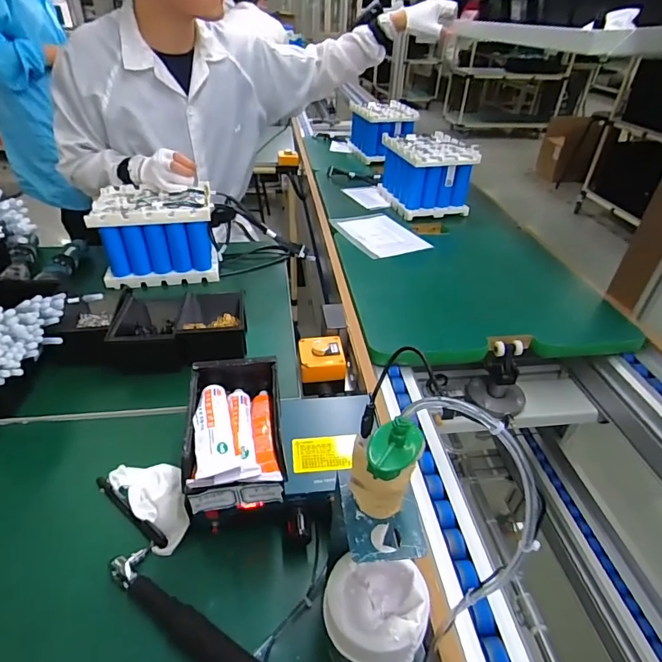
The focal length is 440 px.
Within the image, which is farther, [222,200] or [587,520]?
[222,200]

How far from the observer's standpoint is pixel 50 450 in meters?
0.57

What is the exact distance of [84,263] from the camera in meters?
1.01

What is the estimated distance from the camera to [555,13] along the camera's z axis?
79.6cm

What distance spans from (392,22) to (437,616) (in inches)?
46.98

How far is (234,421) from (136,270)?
1.954ft

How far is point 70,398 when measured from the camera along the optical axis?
2.233ft

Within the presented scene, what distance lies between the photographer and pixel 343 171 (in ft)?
4.57

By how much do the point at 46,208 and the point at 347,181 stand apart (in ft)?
4.19

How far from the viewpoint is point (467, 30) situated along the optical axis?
1.04 m

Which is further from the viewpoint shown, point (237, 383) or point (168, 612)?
point (237, 383)

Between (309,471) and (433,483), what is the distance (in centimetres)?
16.1

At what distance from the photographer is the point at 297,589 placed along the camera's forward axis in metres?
0.45

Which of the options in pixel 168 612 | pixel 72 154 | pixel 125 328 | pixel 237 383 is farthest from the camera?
pixel 72 154

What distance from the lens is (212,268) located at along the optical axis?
3.188 feet

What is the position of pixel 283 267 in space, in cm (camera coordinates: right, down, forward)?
(-11.1, -14.5, 104.1)

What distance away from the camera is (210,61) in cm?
99.5

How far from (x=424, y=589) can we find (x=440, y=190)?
964mm

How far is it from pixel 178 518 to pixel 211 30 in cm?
102.3

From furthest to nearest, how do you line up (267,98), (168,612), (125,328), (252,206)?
(252,206), (267,98), (125,328), (168,612)

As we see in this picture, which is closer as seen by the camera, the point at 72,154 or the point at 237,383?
the point at 237,383

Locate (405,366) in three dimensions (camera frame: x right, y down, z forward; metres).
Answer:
(0.123, 0.060, 0.729)

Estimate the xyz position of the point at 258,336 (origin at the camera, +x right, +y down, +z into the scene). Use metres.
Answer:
(-0.163, 0.015, 0.993)
